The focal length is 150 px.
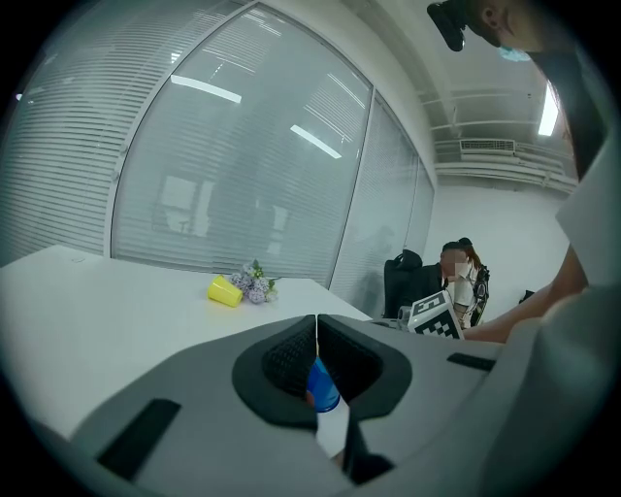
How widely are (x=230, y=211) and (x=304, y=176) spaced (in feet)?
1.222

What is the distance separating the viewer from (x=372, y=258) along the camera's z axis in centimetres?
117.2

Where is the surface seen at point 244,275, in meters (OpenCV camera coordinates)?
(-0.210, 0.092, 0.426)

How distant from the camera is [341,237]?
0.898m

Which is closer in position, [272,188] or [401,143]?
[272,188]

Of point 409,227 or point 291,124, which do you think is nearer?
point 291,124

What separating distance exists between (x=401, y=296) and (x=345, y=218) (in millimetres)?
675

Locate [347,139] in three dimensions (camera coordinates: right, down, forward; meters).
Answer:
(0.220, -0.650, 0.770)

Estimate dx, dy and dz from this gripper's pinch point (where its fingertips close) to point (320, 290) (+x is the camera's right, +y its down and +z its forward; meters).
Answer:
(0.033, 0.155, 0.547)

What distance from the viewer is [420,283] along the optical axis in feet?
2.840

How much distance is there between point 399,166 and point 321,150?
997 millimetres

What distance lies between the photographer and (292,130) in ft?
1.876

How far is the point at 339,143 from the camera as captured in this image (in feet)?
2.419

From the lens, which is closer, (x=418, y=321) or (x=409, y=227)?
(x=418, y=321)

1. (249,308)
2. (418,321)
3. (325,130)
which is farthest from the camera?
(325,130)

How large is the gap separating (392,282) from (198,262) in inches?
44.84

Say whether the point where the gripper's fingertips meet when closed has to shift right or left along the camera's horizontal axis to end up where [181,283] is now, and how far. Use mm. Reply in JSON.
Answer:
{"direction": "left", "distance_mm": 401}

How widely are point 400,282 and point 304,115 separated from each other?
1.199m

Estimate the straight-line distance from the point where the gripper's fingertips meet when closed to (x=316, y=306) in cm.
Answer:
41.8

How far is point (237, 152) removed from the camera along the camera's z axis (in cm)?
47.4

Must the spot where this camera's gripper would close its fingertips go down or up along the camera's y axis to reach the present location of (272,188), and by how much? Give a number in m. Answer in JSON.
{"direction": "up", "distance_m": 0.295}

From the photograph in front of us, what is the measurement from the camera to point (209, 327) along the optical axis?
9.76 inches

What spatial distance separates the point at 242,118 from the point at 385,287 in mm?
1257

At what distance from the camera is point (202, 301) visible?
12.55 inches

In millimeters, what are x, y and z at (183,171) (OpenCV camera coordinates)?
(-446, -259, 382)

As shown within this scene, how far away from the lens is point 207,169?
42.9 centimetres

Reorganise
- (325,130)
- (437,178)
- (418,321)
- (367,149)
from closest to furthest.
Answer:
(418,321), (325,130), (367,149), (437,178)
